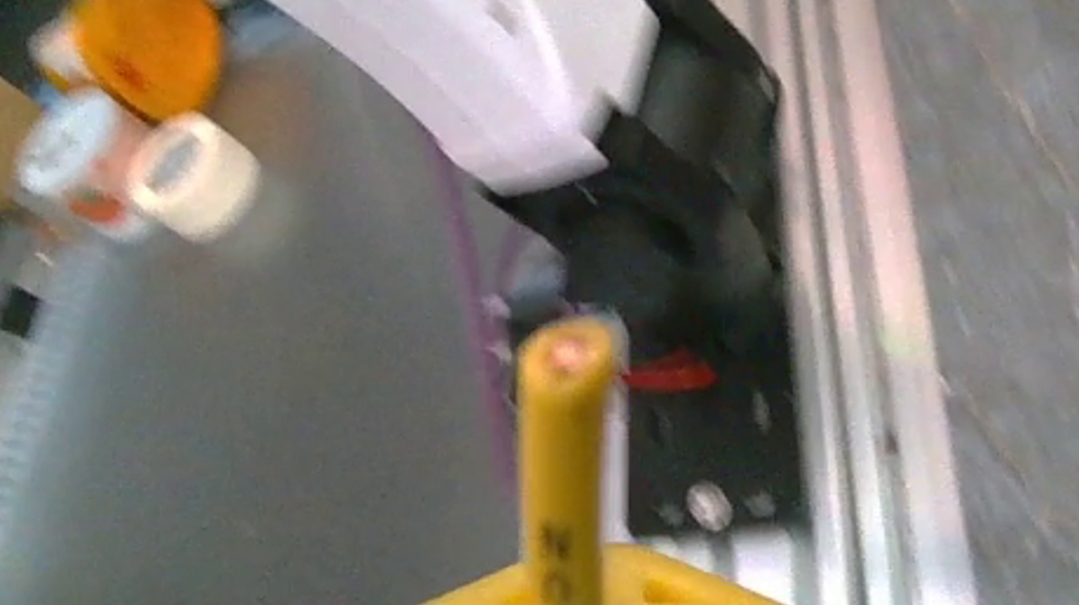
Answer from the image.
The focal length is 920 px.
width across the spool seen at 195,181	8 cm
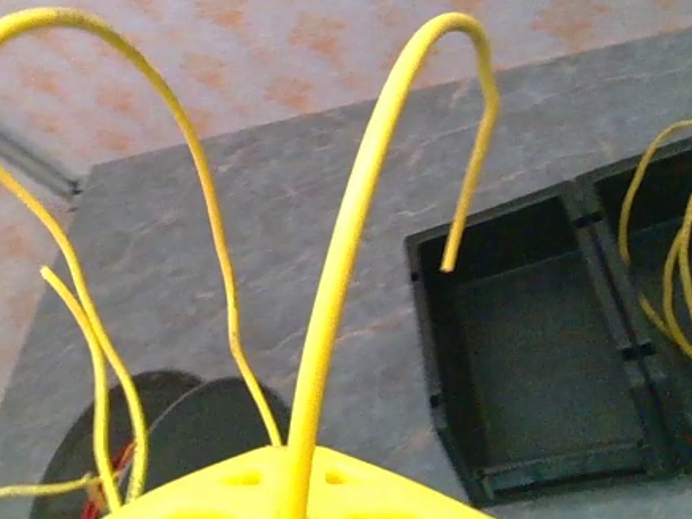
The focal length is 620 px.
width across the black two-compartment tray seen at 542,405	12 cm
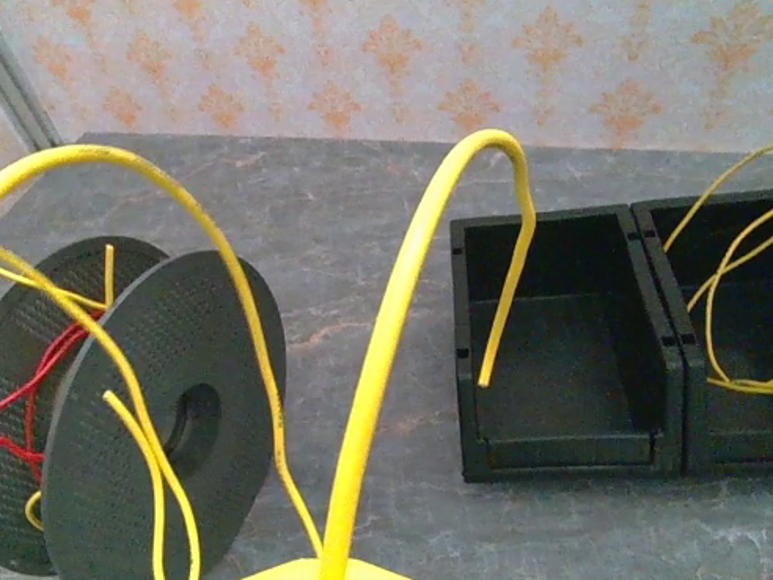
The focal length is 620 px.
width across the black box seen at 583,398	12 cm
